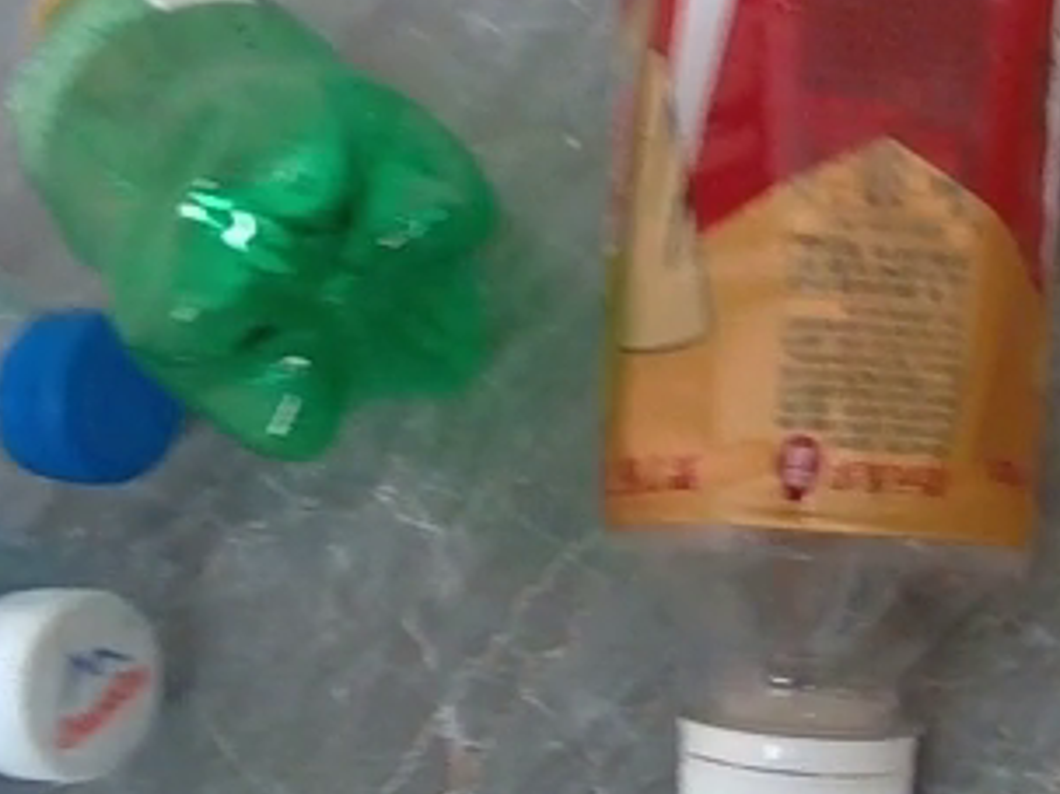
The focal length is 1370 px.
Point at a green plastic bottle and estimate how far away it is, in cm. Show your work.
Pixel: (278, 218)
Edge pixels: (137, 353), (346, 63)
Apparent size = √((346 - 137)² + (353 - 63)²) = 357 px
True size ≈ 5.4 cm
Depth = focal length × true size / apparent size = 1370 × 5.4 / 357 = 20.7 cm
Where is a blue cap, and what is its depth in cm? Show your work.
Pixel: (75, 410)
Edge pixels: (14, 336), (135, 476)
Apparent size = √((135 - 14)² + (476 - 336)²) = 185 px
True size ≈ 3.3 cm
Depth = focal length × true size / apparent size = 1370 × 3.3 / 185 = 24.4 cm
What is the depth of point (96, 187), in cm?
22.1
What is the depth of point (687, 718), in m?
0.179
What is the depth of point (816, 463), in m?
0.159
